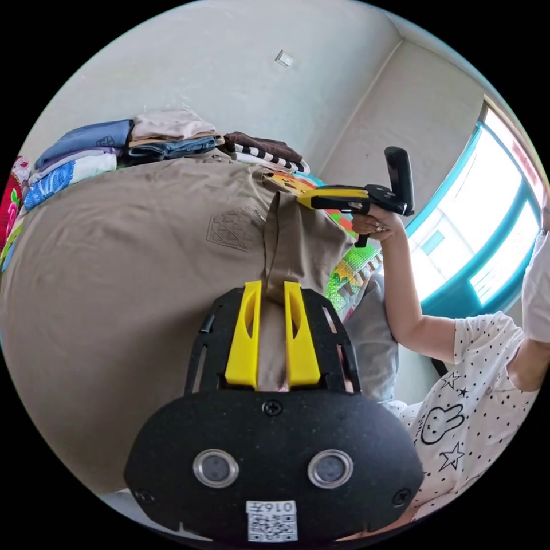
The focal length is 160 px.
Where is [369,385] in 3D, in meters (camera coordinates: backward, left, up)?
(-0.367, -0.269, -0.308)

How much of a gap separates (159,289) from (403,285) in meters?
0.480

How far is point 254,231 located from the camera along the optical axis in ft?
1.032

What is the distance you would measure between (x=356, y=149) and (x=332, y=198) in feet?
5.975

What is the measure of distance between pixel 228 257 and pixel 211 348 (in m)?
0.197

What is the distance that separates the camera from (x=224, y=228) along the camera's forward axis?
286 millimetres

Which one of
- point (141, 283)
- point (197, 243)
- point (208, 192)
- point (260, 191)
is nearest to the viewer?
point (141, 283)

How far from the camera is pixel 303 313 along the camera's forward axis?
9.2 centimetres

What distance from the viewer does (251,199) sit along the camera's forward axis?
0.393m

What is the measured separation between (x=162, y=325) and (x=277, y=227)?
0.256m

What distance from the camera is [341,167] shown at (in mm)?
1494

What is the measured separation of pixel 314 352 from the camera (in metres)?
0.071

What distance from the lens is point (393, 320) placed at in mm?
366

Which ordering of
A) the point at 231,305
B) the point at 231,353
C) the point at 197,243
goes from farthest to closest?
1. the point at 197,243
2. the point at 231,305
3. the point at 231,353

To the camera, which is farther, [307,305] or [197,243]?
[197,243]

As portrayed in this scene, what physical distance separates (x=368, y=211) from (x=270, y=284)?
0.212 metres

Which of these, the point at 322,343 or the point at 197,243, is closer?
the point at 322,343

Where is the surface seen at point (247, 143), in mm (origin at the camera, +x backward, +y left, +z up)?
(-576, 141, 629)

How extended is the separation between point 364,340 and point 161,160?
0.884 m

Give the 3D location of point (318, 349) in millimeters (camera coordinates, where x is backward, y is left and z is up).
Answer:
(-72, -19, -33)

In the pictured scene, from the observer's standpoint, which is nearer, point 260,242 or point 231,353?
point 231,353

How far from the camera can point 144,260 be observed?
0.185 meters

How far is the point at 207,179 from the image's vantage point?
38.9 centimetres
